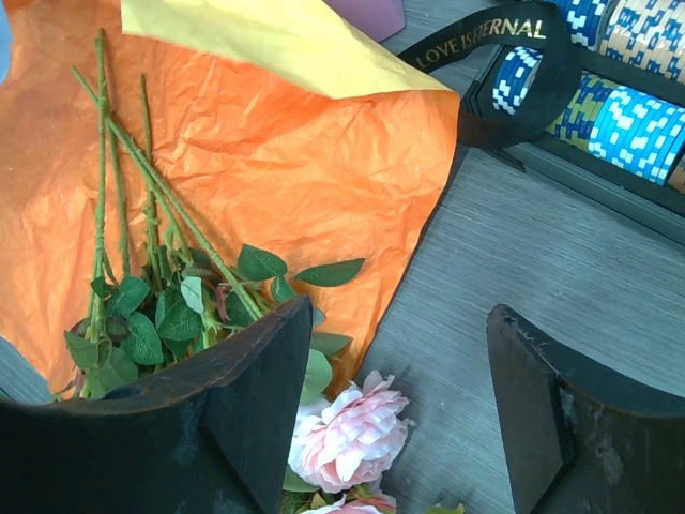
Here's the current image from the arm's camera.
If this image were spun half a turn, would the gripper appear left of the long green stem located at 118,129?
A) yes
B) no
A

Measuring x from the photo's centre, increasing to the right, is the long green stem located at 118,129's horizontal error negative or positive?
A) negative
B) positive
A

